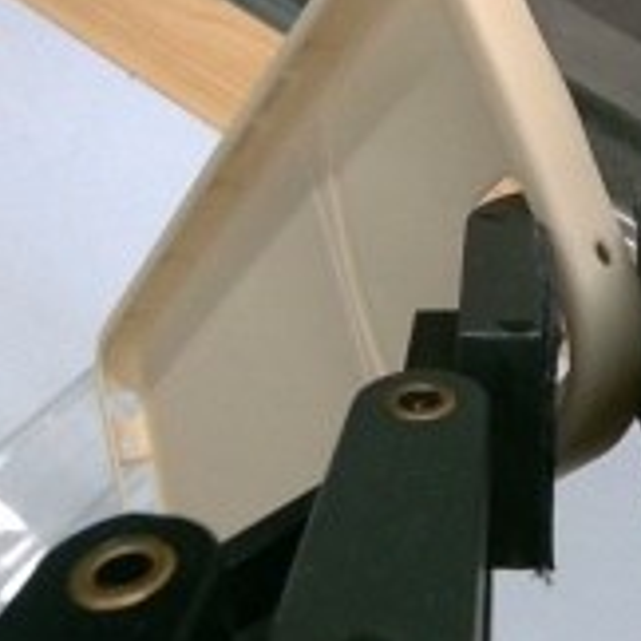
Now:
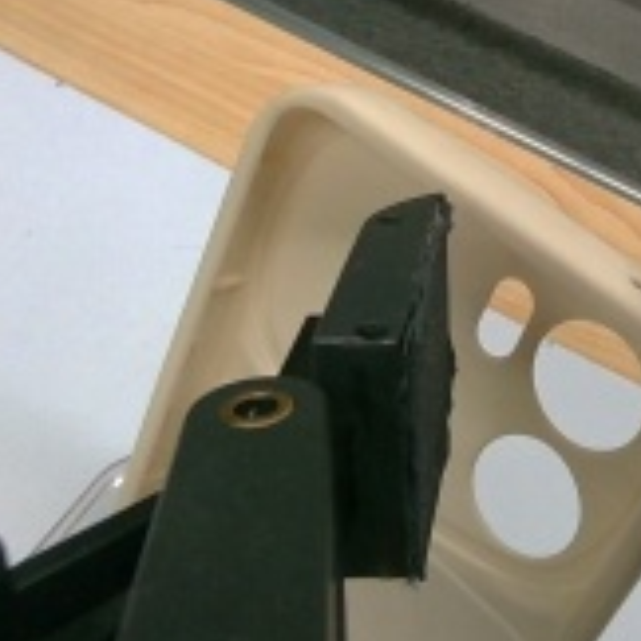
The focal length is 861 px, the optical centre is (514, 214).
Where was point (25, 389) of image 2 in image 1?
[90, 292]
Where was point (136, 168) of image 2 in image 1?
[182, 145]
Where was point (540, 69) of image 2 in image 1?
hidden
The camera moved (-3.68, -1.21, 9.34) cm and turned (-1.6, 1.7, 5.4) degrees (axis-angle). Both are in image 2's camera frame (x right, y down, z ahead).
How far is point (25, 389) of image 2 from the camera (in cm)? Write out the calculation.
Match in image 1: (90, 292)
Lens distortion: small
Corrected for the turn = (90, 292) rotated by (1.6, -1.7, -5.4) degrees = (67, 310)
Disparity in y = 310 − 389 = -79 px
Pixels from centre = 310 − 214 = 96 px
Depth = (focal length × move down − pixels from centre × move ahead) ÷ disparity = (861 × (-1.21) − 96 × 9.34) ÷ (-79) = (-1041.81 − 896.64) ÷ (-79) = -1938.45 ÷ (-79) = 24.5 cm
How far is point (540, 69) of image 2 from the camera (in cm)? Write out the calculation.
Match in image 1: hidden, so can't triangulate
Depth by eye ≈ 139.6 cm
